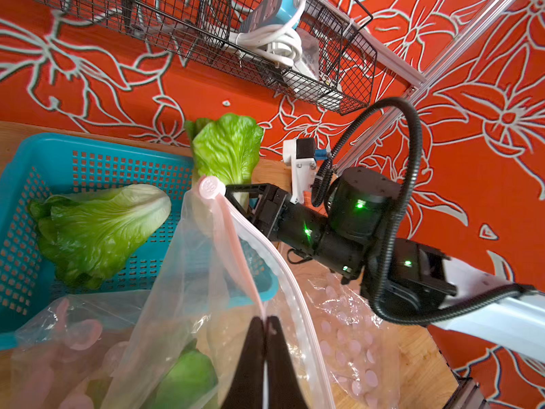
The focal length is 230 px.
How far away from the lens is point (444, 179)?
2.331 feet

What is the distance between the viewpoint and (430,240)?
2.441 feet

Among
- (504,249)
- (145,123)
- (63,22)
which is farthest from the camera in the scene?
(504,249)

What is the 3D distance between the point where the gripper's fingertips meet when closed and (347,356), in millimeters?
497

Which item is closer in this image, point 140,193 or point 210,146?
point 210,146

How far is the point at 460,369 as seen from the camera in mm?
692

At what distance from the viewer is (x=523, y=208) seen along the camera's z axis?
0.58 meters

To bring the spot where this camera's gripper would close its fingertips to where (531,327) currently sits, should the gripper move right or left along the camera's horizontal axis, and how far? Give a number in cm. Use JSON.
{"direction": "right", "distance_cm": 22.5}

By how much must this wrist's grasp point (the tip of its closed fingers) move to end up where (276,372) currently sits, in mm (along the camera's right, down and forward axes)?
(4, -2, -29)

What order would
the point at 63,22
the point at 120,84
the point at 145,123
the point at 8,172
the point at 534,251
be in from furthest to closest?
the point at 534,251 > the point at 145,123 > the point at 120,84 > the point at 63,22 > the point at 8,172

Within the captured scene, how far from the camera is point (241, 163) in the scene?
31.7 cm

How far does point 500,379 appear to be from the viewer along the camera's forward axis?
624mm

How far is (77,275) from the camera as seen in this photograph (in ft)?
0.98

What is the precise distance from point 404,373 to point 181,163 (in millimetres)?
654

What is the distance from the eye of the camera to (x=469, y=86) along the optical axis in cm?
66.0

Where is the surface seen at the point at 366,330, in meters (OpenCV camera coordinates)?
(0.223, 0.279, 0.560)

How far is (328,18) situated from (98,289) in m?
0.60

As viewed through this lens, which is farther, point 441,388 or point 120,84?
point 441,388

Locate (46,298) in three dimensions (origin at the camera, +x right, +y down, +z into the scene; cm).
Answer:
(-30.2, 11.7, 29.7)

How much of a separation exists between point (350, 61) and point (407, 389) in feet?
2.42

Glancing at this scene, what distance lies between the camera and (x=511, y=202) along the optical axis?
23.60 inches

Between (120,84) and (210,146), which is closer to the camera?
(210,146)

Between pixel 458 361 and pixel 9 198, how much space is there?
104.0cm

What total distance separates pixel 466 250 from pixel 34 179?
0.96 metres

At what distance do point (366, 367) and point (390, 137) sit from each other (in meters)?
0.68

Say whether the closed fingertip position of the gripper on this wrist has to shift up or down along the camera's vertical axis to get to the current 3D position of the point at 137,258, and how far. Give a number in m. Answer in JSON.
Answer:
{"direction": "down", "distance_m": 0.037}

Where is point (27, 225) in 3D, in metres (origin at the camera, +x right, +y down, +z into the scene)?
(-0.307, 0.024, 0.275)
